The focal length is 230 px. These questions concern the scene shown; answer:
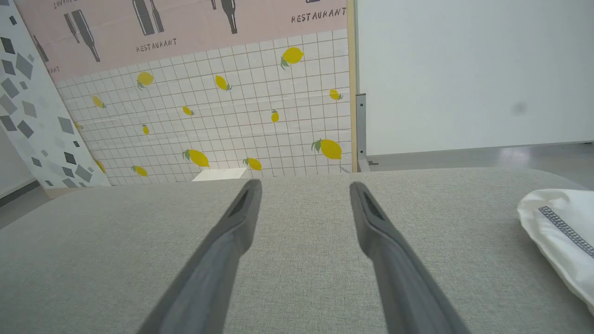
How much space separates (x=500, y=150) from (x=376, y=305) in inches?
46.28

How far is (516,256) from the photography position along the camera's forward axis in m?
0.211

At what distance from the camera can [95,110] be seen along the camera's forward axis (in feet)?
3.283

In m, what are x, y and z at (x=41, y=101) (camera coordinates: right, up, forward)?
(-1.202, 0.301, 1.015)

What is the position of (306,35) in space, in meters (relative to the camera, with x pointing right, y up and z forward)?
(0.030, 0.433, 0.755)

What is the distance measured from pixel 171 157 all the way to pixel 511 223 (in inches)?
45.95

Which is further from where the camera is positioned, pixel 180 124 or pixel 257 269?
pixel 180 124

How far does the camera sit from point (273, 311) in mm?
199

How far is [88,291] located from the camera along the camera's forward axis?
24.2 centimetres

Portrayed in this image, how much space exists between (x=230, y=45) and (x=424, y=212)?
0.810 meters

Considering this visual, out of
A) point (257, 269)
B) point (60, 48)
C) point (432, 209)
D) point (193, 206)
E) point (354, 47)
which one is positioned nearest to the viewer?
point (257, 269)

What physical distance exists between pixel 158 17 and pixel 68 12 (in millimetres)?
388

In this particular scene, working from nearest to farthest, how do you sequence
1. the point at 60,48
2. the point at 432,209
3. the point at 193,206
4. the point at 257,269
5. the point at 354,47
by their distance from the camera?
the point at 257,269
the point at 432,209
the point at 193,206
the point at 354,47
the point at 60,48

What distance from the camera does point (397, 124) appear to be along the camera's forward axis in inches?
39.86

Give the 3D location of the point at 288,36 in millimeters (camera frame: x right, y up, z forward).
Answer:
(-27, 435, 764)

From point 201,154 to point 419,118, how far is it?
0.976 m

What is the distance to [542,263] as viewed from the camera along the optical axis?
200 millimetres

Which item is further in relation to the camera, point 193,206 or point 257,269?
point 193,206

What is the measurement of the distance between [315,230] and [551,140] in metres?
1.283

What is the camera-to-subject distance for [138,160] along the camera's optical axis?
3.619 ft

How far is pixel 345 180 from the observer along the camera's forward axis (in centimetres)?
39.8

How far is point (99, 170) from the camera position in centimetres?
117.3
